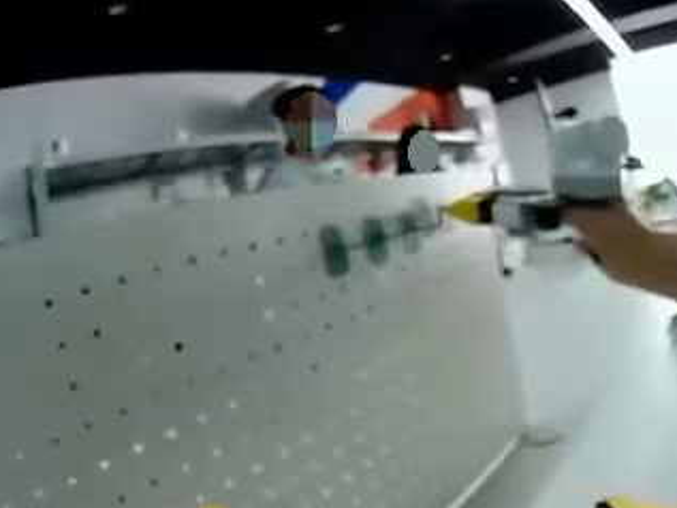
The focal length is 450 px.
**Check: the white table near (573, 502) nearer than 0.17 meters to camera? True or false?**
false

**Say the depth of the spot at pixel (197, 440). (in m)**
approx. 0.282 meters

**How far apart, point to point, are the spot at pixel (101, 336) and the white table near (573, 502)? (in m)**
approx. 0.464 meters

